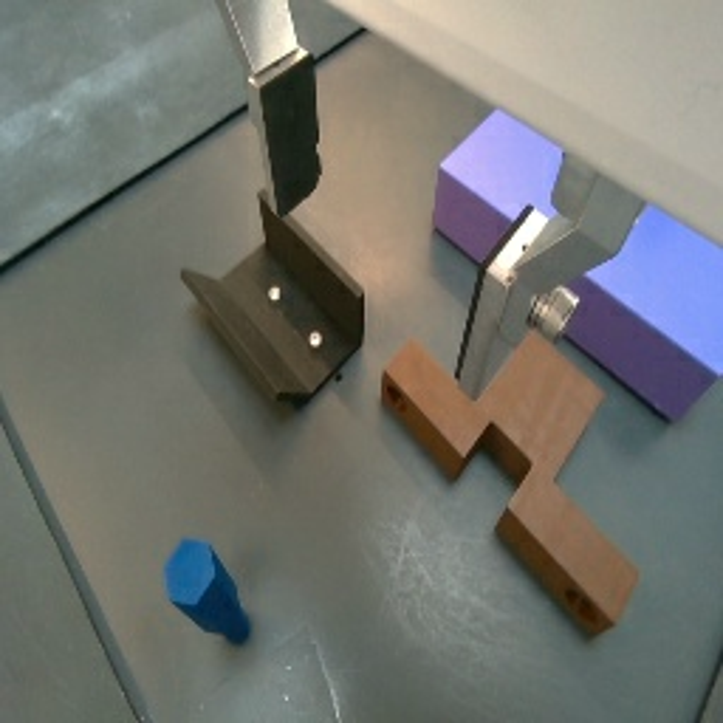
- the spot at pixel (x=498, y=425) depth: 294 mm
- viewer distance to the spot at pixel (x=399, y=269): 394 mm
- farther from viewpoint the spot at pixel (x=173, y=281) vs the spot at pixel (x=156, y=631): the spot at pixel (x=173, y=281)
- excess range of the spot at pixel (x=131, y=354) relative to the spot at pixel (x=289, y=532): 61 mm
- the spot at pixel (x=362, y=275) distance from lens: 391 mm
